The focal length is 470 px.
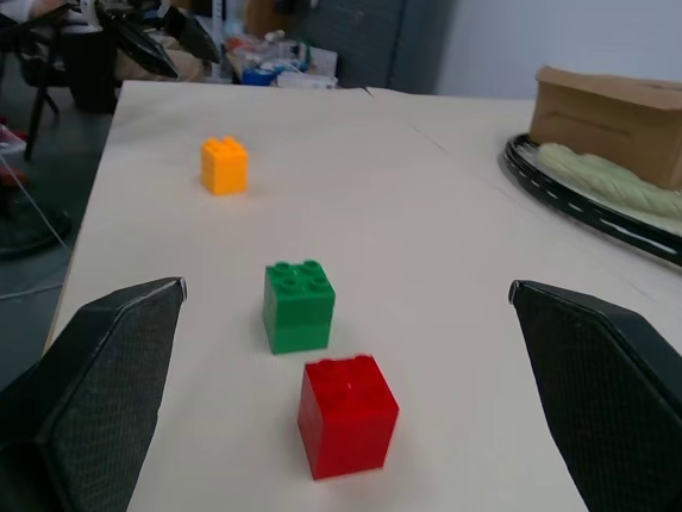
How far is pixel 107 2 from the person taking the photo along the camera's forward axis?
41.0 centimetres

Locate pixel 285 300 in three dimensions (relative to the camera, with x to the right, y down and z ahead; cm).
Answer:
(-2.6, 2.1, 22.2)

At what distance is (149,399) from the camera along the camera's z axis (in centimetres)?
7.9

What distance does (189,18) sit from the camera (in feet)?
1.52

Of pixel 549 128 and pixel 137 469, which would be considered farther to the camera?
pixel 549 128

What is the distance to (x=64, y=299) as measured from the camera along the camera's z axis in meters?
0.25

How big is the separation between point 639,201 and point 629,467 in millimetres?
437

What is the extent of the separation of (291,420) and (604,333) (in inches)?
6.12

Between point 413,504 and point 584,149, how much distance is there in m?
0.49

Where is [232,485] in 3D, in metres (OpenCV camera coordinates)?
(-0.041, 0.086, 0.173)

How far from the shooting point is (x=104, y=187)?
1.238ft

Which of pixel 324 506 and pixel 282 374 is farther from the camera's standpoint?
pixel 282 374

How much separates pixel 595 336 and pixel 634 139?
1.634ft

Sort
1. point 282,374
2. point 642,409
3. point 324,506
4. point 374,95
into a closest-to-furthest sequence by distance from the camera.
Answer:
point 642,409, point 324,506, point 282,374, point 374,95

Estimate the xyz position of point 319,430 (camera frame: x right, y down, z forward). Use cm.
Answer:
(-0.8, 6.3, 16.9)

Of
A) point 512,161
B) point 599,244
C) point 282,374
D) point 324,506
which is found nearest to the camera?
point 324,506

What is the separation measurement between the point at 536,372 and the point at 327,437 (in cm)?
9.6

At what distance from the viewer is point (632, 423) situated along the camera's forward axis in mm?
65

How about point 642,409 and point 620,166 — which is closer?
point 642,409

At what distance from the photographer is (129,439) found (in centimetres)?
7.0

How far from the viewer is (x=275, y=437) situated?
19.3cm

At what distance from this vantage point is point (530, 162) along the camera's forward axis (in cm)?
53.8

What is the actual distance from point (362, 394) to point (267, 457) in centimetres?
4.8
